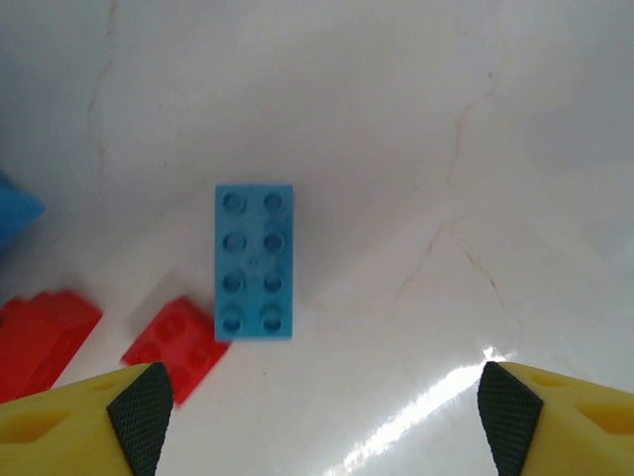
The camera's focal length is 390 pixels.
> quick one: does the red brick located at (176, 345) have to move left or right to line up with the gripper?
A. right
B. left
A. right
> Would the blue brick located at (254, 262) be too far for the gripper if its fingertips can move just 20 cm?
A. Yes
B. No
B. No
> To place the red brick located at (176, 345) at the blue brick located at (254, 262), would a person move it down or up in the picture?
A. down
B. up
B. up
